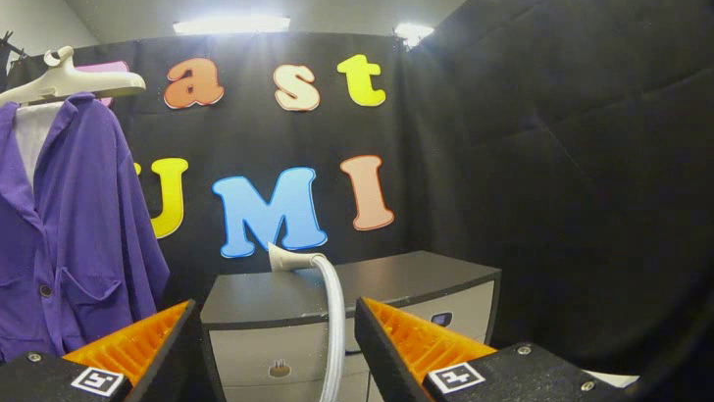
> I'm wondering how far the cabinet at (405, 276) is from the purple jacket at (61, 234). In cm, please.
~61.4 centimetres
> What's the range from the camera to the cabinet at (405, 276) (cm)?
~62.3 centimetres
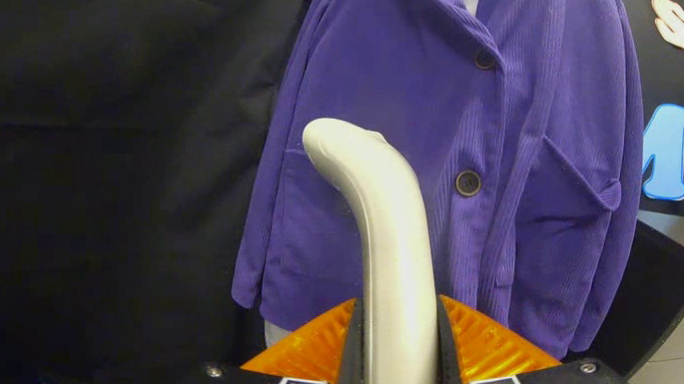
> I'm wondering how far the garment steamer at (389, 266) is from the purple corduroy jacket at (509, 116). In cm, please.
~17.9 centimetres
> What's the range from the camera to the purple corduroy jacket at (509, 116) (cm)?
~22.5 centimetres
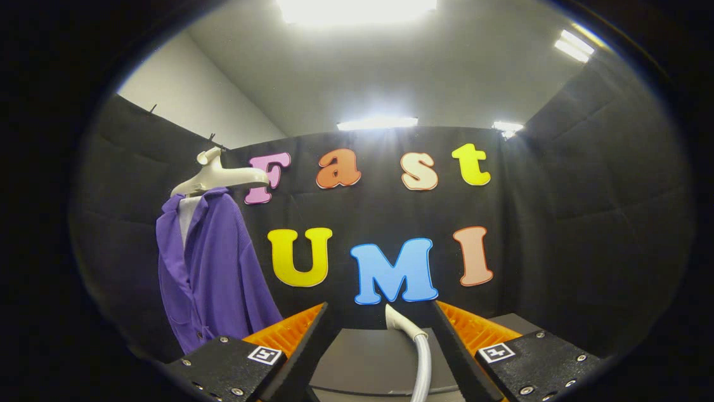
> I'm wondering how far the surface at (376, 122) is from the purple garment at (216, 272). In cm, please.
~289.7 centimetres
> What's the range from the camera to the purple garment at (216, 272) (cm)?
~31.9 centimetres
